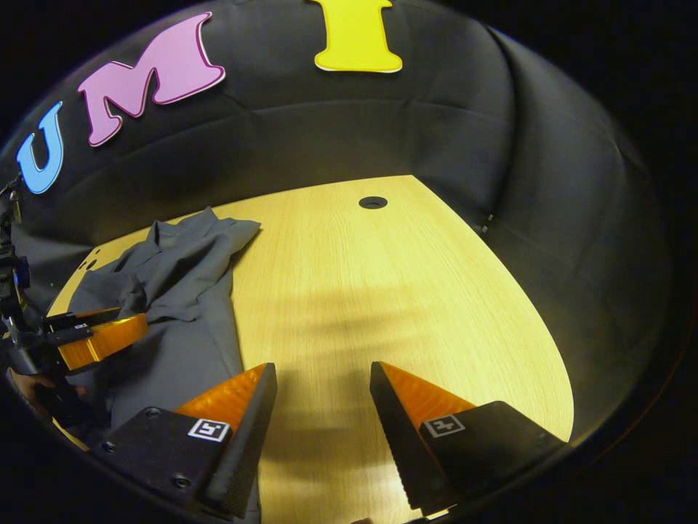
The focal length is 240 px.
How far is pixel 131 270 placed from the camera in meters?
0.343

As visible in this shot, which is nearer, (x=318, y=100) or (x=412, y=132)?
(x=318, y=100)

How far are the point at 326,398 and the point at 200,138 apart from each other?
53.5 cm

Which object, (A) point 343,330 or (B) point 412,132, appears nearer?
(A) point 343,330

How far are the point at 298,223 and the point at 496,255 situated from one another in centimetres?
50.6

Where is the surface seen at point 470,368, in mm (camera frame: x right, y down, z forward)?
(122, 112, 180)

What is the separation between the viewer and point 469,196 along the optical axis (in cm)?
54.2

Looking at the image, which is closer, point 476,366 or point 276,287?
point 476,366

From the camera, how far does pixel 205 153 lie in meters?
0.373

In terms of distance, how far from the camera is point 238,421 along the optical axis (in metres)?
0.067

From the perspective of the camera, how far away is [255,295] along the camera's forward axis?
280mm

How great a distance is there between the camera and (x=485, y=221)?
564mm

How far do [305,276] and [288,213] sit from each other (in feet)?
0.689

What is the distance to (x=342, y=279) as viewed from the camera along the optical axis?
0.963ft

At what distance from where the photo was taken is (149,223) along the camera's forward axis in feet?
1.555

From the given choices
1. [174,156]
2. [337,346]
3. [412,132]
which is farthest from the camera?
[412,132]

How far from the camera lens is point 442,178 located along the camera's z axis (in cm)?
53.7

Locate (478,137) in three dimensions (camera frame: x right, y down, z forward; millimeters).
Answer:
(331, -339, 426)

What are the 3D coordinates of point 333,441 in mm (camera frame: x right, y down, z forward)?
(-5, 168, 138)

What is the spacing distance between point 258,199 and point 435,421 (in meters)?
0.568

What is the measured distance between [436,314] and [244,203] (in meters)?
0.492

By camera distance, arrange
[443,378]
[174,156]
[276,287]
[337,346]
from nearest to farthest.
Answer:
[443,378] → [337,346] → [276,287] → [174,156]

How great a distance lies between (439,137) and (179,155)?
59.3cm
